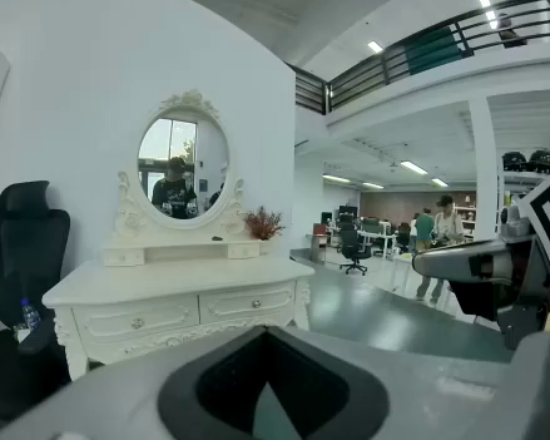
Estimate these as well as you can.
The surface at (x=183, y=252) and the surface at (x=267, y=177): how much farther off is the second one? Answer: 29 cm
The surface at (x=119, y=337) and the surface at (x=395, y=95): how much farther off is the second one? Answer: 147 cm
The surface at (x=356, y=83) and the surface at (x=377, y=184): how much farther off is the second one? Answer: 234 cm
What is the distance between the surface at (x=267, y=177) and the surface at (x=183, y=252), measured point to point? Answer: 64 cm
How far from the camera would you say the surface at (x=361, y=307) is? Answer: 203 cm
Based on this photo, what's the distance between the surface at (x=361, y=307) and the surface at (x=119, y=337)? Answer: 233 cm
